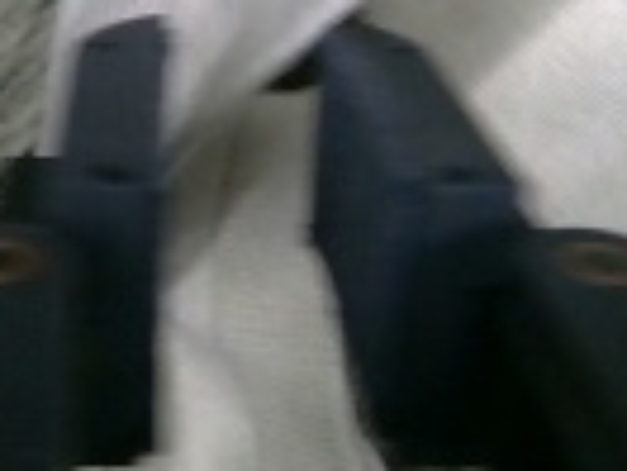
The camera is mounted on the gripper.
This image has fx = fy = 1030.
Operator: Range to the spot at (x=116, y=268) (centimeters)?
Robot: approx. 8.1 centimeters
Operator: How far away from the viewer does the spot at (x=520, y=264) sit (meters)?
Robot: approx. 0.081 meters
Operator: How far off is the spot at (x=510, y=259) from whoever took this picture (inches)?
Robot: approx. 3.2 inches
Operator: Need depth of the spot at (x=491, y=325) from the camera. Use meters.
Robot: approx. 0.083 meters
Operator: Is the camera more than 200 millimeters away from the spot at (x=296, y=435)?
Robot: no
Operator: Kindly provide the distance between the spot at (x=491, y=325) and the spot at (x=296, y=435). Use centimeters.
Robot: approx. 6.5 centimeters
